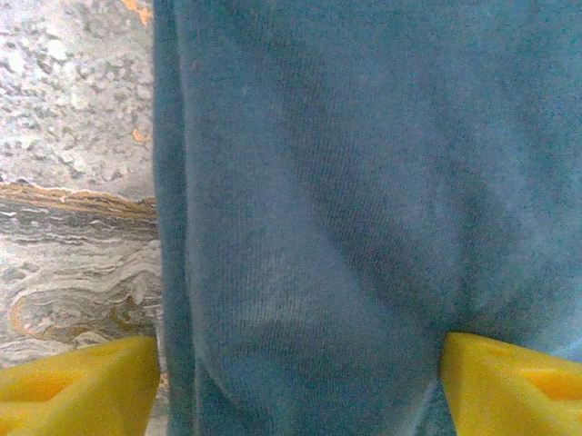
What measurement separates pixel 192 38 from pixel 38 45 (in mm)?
29

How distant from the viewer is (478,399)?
0.073 metres

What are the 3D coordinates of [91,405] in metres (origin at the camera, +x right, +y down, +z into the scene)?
(-0.036, 0.033, 0.062)

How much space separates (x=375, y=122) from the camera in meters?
0.074

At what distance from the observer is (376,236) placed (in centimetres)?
7.8

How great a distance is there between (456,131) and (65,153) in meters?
0.083

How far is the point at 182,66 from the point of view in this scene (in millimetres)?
68

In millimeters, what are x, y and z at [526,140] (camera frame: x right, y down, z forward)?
(52, -18, 80)

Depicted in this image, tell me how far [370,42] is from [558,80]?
0.044m

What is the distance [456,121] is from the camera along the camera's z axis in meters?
0.077

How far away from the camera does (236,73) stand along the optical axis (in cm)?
6.9

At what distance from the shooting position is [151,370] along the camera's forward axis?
0.085m

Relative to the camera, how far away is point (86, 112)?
7.2 cm
